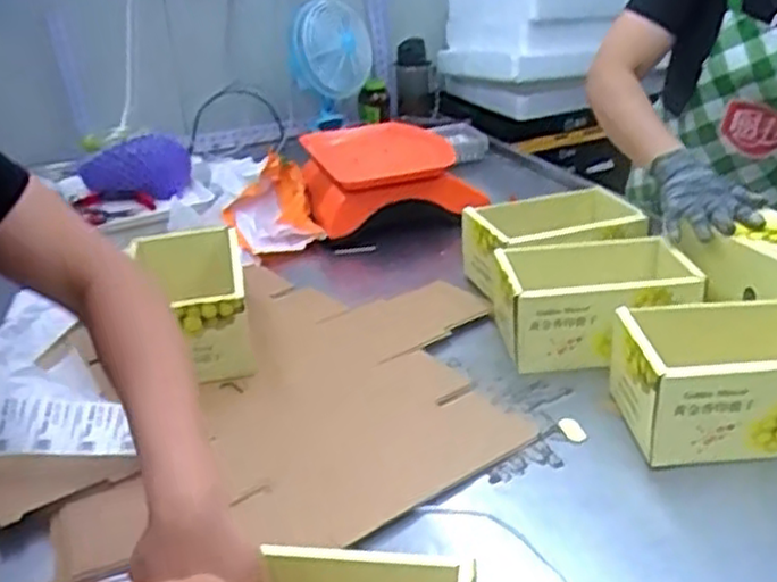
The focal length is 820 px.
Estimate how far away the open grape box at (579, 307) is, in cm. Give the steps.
Endpoints: (493, 308), (705, 291)
Physical span ≈ 26.7 cm
Span in pixels = √((705 - 493)² + (308 - 291)²) = 213 px
Distance = focal length × physical span / span in pixels = 820 × 26.7 / 213 = 102.8 cm
